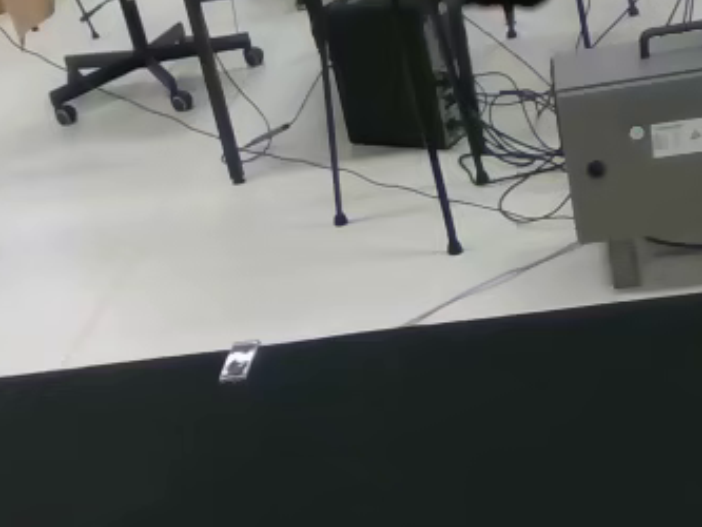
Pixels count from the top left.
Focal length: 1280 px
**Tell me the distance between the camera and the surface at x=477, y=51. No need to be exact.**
around 3.8 m

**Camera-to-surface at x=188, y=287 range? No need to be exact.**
around 2.8 m

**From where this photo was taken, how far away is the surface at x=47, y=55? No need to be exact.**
around 4.7 m

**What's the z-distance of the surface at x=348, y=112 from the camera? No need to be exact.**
around 3.2 m

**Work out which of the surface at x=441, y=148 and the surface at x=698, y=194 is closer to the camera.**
the surface at x=698, y=194

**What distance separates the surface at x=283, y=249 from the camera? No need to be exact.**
around 2.8 m

